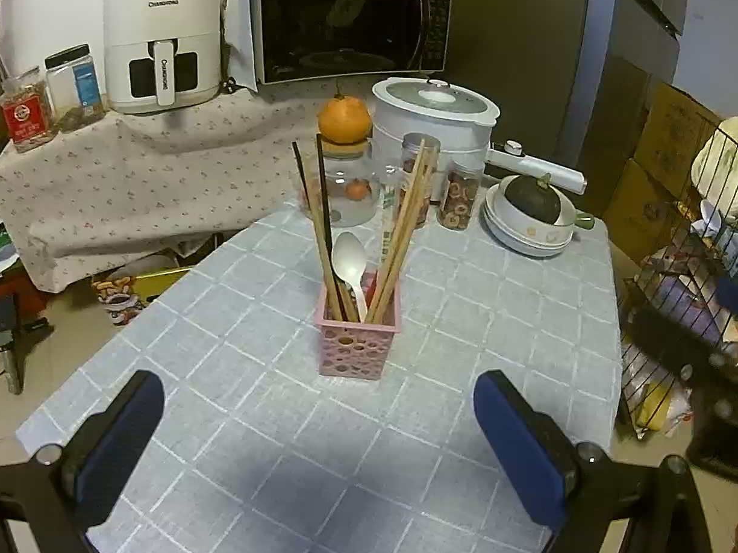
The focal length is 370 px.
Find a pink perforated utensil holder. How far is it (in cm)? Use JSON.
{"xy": [352, 348], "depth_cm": 35.3}
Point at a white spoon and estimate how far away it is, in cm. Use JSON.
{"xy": [349, 256], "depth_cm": 36.1}
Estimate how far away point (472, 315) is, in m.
0.458
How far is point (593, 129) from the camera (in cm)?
63.7
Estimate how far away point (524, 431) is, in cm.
7.9
